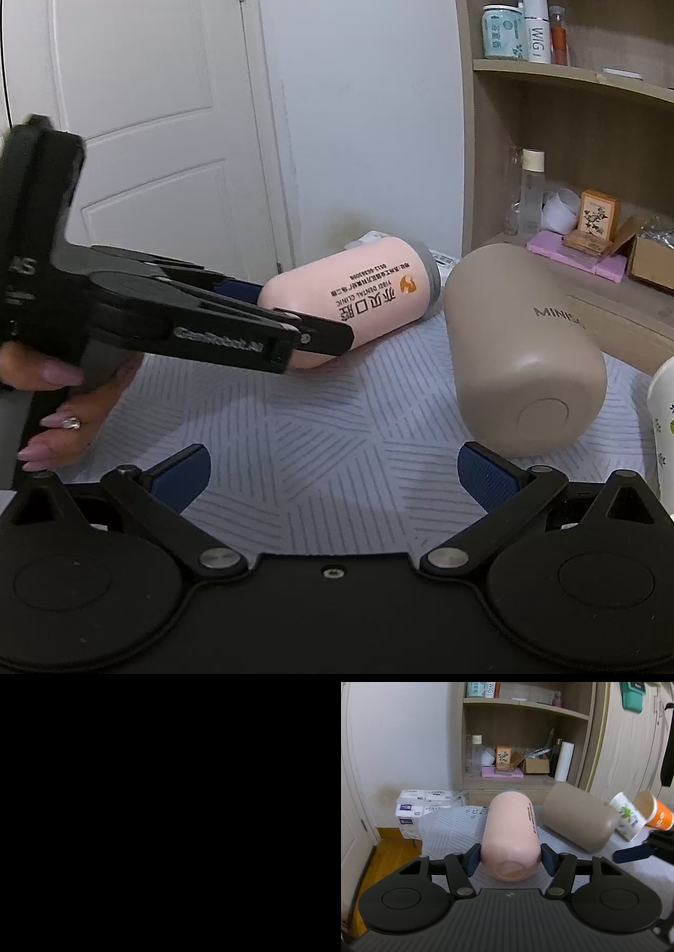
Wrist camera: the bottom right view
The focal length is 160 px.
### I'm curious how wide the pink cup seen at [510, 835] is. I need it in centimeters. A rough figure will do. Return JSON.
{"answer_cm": 5}

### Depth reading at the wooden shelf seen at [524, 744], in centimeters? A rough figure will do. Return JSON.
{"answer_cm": 76}

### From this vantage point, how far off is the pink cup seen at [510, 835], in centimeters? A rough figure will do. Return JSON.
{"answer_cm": 13}

